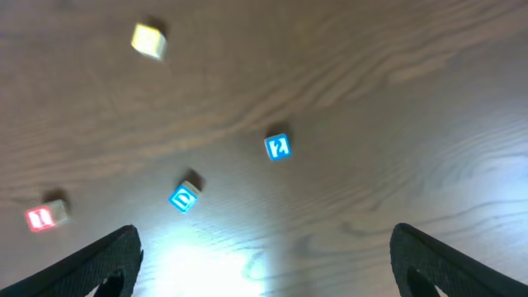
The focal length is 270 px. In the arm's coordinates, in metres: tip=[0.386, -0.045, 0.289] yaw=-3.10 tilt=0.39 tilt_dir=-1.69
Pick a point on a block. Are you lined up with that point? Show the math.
Block: at (277, 143)
Spot straight below the gripper: (249, 161)
Gap right in the image ≈ 0.038 m
Gap up in the image ≈ 0.028 m
Image right, in the arm's axes = (cos(yaw), sin(yaw)) = (cos(-3.10), sin(-3.10)) = (-0.999, -0.042)
Image up, in the arm's axes = (-sin(yaw), cos(yaw)) = (0.042, -0.999)
Move = gap right × image right + gap up × image up = 0.038 × (-0.999, -0.042) + 0.028 × (0.042, -0.999) = (-0.037, -0.030) m
Goal = tip + move = (0.386, -0.045) + (-0.037, -0.030) = (0.349, -0.075) m
Length of the move = √((-0.037)² + (-0.030)²) = 0.048 m
Lined up (within 0.02 m)? 0.048 ≥ 0.02, so no
